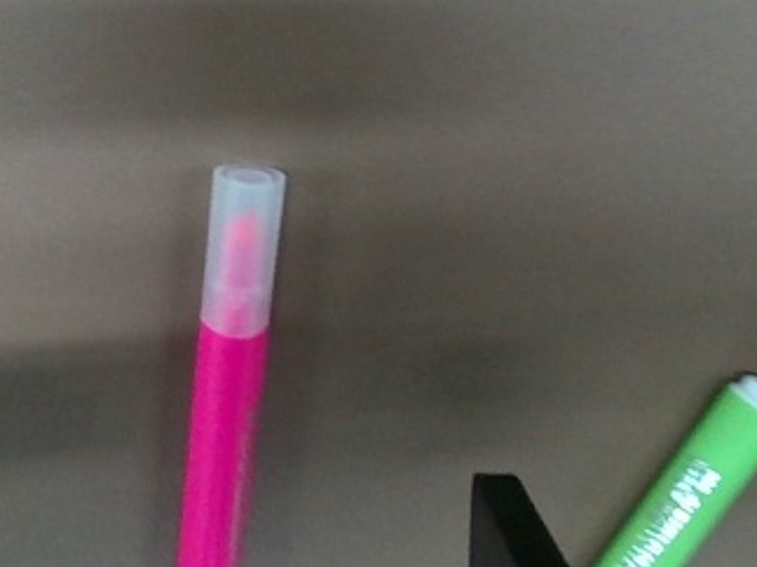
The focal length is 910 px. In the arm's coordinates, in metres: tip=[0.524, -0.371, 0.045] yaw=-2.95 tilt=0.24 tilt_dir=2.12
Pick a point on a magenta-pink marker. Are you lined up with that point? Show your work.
Magenta-pink marker: at (226, 448)
Spot straight below the gripper: (200, 368)
Offset right in the image: about 0.004 m
Offset up in the image: about -0.019 m
Image right, in the arm's axes = (cos(yaw), sin(yaw)) = (cos(-2.95), sin(-2.95)) = (-0.982, -0.190)
Image up, in the arm's axes = (-sin(yaw), cos(yaw)) = (0.190, -0.982)
Move = offset right * image right + offset up * image up = 0.004 * (-0.982, -0.190) + (-0.019) * (0.190, -0.982) = (-0.008, 0.018) m
New position = tip + move = (0.524, -0.371) + (-0.008, 0.018) = (0.516, -0.353) m
Distance to move = sqrt((-0.008)^2 + 0.018^2) = 0.01970 m
Lined up (within 0.02 m)? 0.01970 < 0.02, so yes
